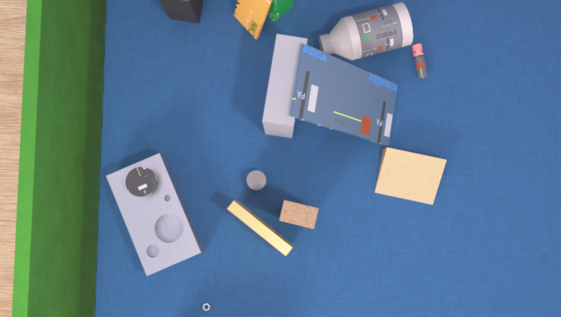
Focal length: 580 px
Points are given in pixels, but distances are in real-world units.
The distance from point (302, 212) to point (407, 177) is 210mm.
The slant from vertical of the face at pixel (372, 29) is 83 deg.
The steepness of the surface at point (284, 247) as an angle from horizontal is 1 deg.
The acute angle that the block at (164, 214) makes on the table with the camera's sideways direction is 67 deg.
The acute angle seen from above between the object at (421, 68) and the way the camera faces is 6 deg.
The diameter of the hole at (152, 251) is 18mm.
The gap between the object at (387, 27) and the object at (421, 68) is 9mm.
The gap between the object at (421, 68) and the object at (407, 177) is 115mm.
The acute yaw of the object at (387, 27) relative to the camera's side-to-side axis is 15 deg.
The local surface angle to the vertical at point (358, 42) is 59 deg.
